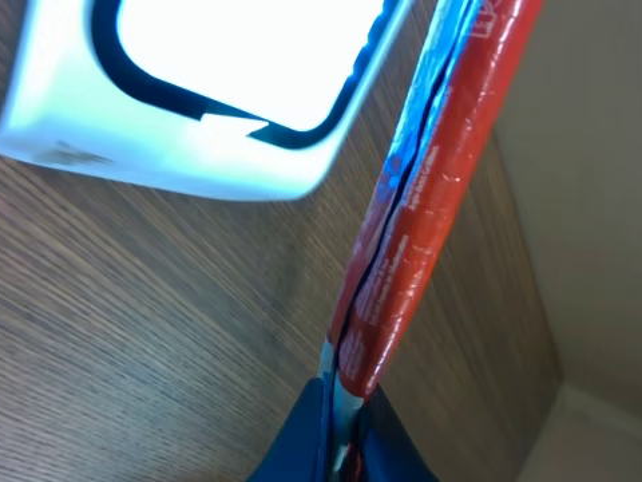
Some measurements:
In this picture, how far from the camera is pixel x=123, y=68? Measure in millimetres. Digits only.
99
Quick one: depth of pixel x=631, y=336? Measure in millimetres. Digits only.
451
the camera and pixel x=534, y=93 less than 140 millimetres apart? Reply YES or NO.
NO.
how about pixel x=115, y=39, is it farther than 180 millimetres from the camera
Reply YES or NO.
NO.
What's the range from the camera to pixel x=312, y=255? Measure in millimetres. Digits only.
239
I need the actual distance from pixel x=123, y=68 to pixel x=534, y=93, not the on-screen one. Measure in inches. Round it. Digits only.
11
